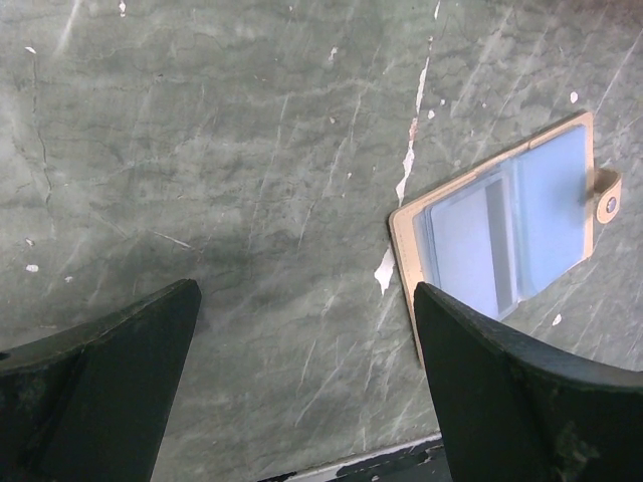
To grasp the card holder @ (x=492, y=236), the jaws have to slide right.
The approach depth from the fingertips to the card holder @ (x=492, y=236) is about 0.06 m.
